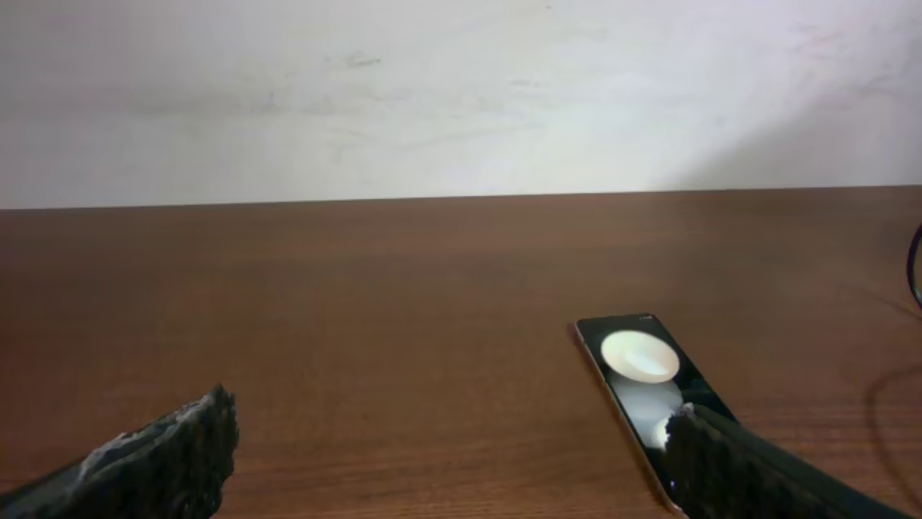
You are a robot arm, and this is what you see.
The axial distance from the jaws to the phone at x=651, y=376 is 19 centimeters.
For alignment with the phone at x=651, y=376, the direction of travel is right.
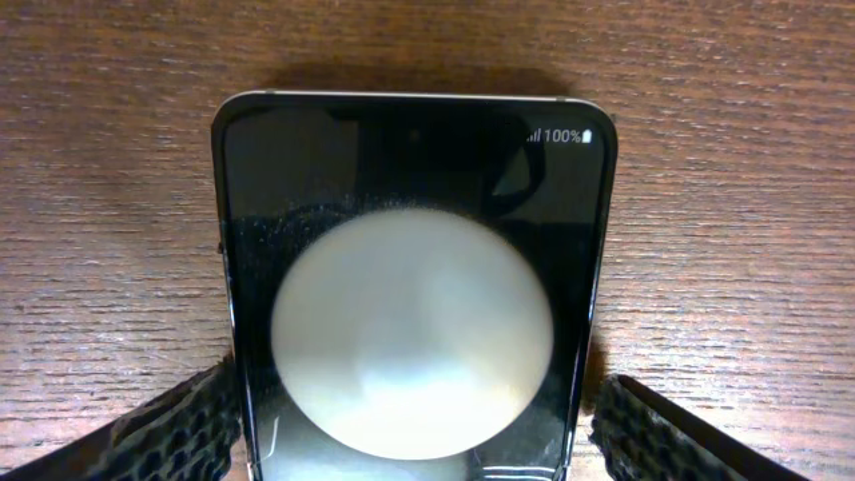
For alignment with the phone at x=330, y=158, the direction of travel is left.
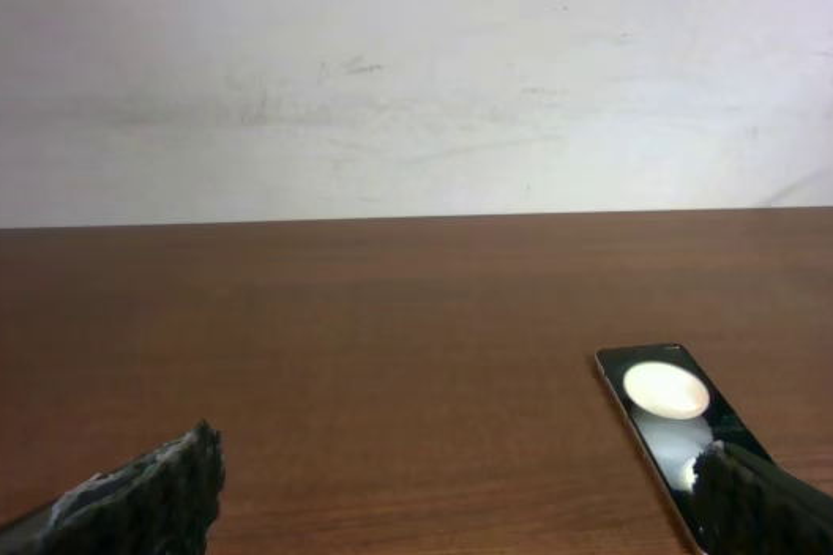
For alignment with the phone at x=680, y=415, the direction of travel is right.
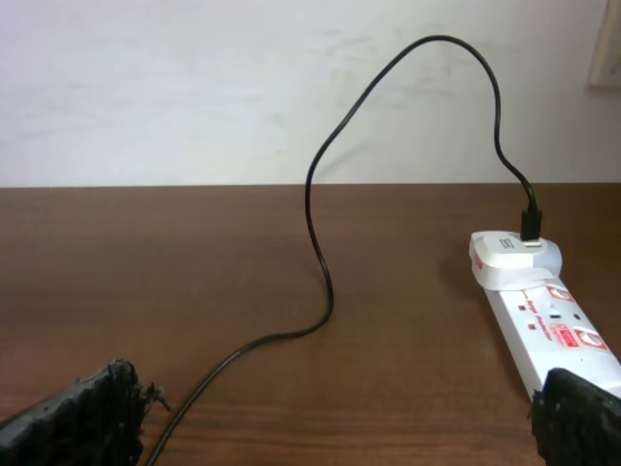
For alignment with the white adapter at x=551, y=335, the direction of travel is right.
